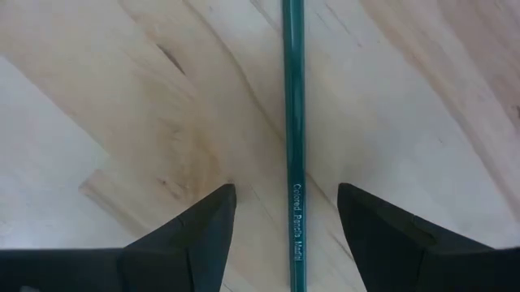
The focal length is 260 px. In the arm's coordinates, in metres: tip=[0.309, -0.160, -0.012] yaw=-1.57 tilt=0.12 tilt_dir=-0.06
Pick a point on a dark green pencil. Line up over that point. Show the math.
Dark green pencil: pixel (293, 96)
Going straight down, the gripper lands at: (286, 192)
Gap right in the image ≈ 0.001 m
Gap up in the image ≈ 0.039 m
Image right, in the arm's axes = (cos(yaw), sin(yaw)) = (cos(-1.57), sin(-1.57)) = (0.001, -1.000)
Image up, in the arm's axes = (-sin(yaw), cos(yaw)) = (1.000, 0.001)
Move = gap right × image right + gap up × image up = 0.001 × (0.001, -1.000) + 0.039 × (1.000, 0.001) = (0.039, -0.001) m
New position = tip + move = (0.309, -0.160) + (0.039, -0.001) = (0.348, -0.161) m
Distance to move = √(0.039² + (-0.001)²) = 0.039 m
Lined up before moving (within 0.02 m)? 0.039 ≥ 0.02, so no
